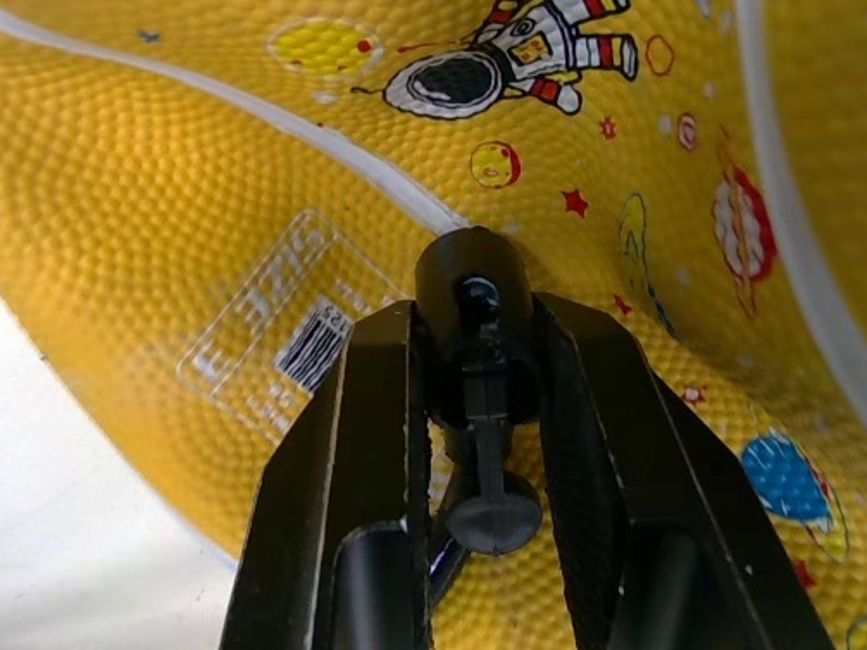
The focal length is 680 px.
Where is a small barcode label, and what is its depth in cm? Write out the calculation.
Pixel: (312, 347)
Edges: (293, 378), (339, 309)
Size in pixels = sqrt((339 - 293)^2 + (378 - 309)^2) = 83 px
True size: about 1.3 cm
Distance = focal length * true size / size in pixels = 680 * 1.3 / 83 = 10.7 cm
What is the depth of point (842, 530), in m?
0.085
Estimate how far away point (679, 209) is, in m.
0.079
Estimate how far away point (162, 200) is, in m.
0.094
